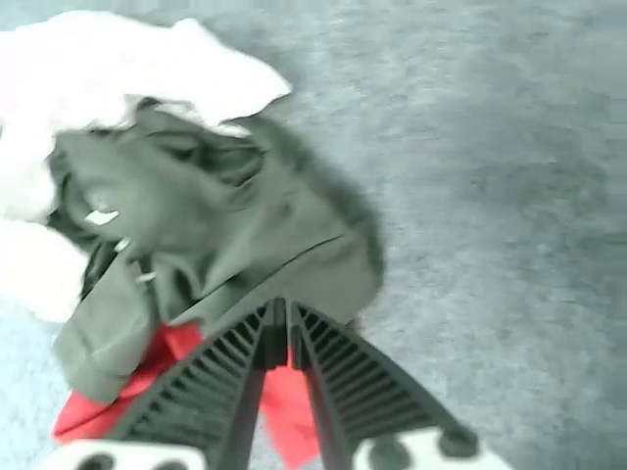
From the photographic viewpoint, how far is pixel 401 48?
11.17 inches

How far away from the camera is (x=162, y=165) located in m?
0.256

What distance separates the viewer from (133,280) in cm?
25.6

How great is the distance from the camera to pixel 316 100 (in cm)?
29.5

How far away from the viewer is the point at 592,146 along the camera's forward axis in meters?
0.253

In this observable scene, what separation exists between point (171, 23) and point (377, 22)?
0.151 meters

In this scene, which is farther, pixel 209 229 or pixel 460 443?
pixel 209 229

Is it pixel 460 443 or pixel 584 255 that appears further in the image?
pixel 584 255

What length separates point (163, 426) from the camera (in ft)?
0.267

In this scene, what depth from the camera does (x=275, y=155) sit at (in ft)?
0.868

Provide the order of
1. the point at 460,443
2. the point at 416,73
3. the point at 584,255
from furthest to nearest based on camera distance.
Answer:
1. the point at 416,73
2. the point at 584,255
3. the point at 460,443

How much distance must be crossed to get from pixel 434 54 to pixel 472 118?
4.8cm

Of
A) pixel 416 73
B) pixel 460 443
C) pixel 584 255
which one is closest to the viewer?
pixel 460 443

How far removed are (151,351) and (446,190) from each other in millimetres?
203

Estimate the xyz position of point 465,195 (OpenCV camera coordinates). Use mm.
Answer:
(93, -25, 269)

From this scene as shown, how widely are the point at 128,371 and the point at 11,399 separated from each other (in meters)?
0.173

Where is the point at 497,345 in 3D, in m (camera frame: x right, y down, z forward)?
(0.108, 0.064, 0.259)

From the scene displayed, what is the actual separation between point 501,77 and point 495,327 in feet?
0.491

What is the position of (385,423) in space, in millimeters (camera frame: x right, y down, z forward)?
(14, 35, 83)

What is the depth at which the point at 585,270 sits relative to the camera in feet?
0.822

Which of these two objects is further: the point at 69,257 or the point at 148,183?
the point at 69,257

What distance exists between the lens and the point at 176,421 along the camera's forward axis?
8.3 cm

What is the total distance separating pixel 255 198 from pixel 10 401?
0.259 meters
